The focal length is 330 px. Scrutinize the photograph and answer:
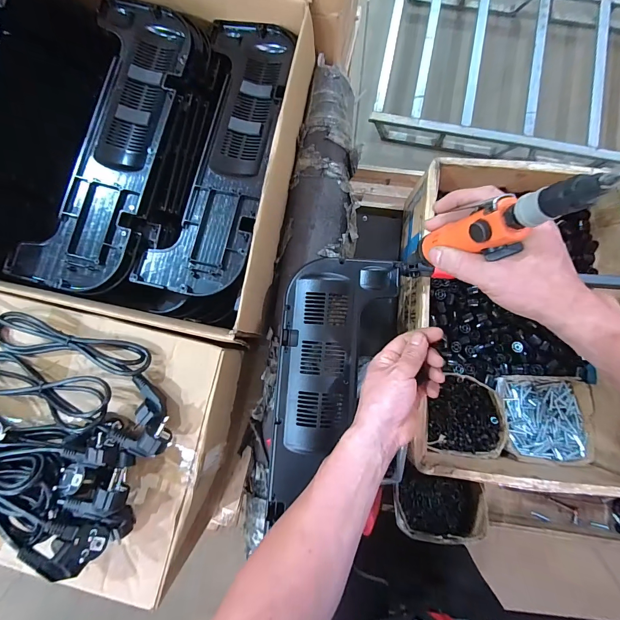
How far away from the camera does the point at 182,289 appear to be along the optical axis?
50.0cm

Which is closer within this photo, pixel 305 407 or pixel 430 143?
pixel 305 407

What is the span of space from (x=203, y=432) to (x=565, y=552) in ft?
4.279

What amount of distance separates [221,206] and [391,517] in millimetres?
666

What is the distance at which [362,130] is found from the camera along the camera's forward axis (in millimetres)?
1477

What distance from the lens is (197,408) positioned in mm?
468

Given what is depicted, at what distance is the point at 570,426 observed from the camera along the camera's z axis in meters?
0.631

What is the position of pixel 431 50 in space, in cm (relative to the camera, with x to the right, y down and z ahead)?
(53.0, -113.7, 140.5)

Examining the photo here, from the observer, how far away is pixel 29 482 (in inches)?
15.94

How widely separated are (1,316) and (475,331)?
797mm

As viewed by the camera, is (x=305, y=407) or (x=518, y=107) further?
(x=518, y=107)

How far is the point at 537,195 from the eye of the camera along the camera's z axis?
23.8 cm

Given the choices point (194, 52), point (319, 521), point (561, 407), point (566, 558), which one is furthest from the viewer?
point (566, 558)

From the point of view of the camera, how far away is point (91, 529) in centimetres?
38.8

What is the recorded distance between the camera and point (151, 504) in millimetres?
466

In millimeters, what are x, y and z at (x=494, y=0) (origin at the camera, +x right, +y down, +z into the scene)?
(898, -1508, 1554)

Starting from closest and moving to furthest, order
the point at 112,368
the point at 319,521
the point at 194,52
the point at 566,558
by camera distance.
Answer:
the point at 319,521
the point at 112,368
the point at 194,52
the point at 566,558

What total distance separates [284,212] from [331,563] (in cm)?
49.9

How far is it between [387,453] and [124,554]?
0.375m

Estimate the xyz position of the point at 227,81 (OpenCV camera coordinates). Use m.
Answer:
(-0.142, -0.392, 0.546)

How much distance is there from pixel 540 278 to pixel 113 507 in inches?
20.33

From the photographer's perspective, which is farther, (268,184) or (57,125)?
(57,125)

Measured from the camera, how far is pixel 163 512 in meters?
0.463
